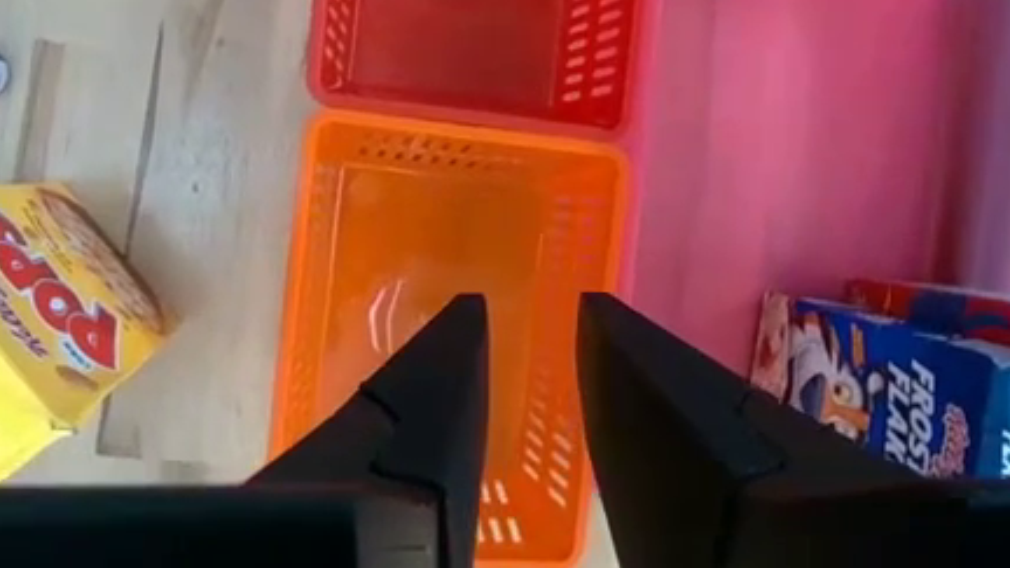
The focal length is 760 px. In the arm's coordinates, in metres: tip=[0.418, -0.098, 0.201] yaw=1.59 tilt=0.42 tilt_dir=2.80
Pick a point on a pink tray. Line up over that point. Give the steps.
Pink tray: at (861, 136)
Spot straight below the gripper: (424, 266)
Gap right in the picture ≈ 0.201 m
Gap up in the picture ≈ 0.059 m
Picture right, in the arm's axes = (cos(yaw), sin(yaw)) = (cos(1.59), sin(1.59)) = (-0.019, 1.000)
Picture up, in the arm's axes = (-sin(yaw), cos(yaw)) = (-1.000, -0.019)
Move = gap right · picture right + gap up · picture up = 0.201 · (-0.019, 1.000) + 0.059 · (-1.000, -0.019) = (-0.063, 0.200) m
New position = tip + move = (0.418, -0.098) + (-0.063, 0.200) = (0.355, 0.102) m
Length of the move = √((-0.063)² + 0.200²) = 0.210 m
Lined up before the move (within 0.02 m)? 0.210 ≥ 0.02, so no
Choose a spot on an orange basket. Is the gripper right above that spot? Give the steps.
Orange basket: at (445, 209)
Spot straight below the gripper: (424, 266)
Gap right in the picture ≈ 0.007 m
Gap up in the picture ≈ 0.024 m
Picture right, in the arm's axes = (cos(yaw), sin(yaw)) = (cos(1.59), sin(1.59)) = (-0.019, 1.000)
Picture up, in the arm's axes = (-sin(yaw), cos(yaw)) = (-1.000, -0.019)
Move = gap right · picture right + gap up · picture up = 0.007 · (-0.019, 1.000) + 0.024 · (-1.000, -0.019) = (-0.024, 0.007) m
New position = tip + move = (0.418, -0.098) + (-0.024, 0.007) = (0.394, -0.091) m
Length of the move = √((-0.024)² + 0.007²) = 0.025 m
Lined up (within 0.02 m)? 0.025 ≥ 0.02, so no
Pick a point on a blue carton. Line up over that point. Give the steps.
Blue carton: at (964, 407)
Spot straight below the gripper: (424, 266)
Gap right in the picture ≈ 0.155 m
Gap up in the picture ≈ -0.038 m
Picture right, in the arm's axes = (cos(yaw), sin(yaw)) = (cos(1.59), sin(1.59)) = (-0.019, 1.000)
Picture up, in the arm's axes = (-sin(yaw), cos(yaw)) = (-1.000, -0.019)
Move = gap right · picture right + gap up · picture up = 0.155 · (-0.019, 1.000) + (-0.038) · (-1.000, -0.019) = (0.035, 0.156) m
New position = tip + move = (0.418, -0.098) + (0.035, 0.156) = (0.453, 0.058) m
Length of the move = √(0.035² + 0.156²) = 0.160 m
Lined up before the move (within 0.02 m)? 0.160 ≥ 0.02, so no
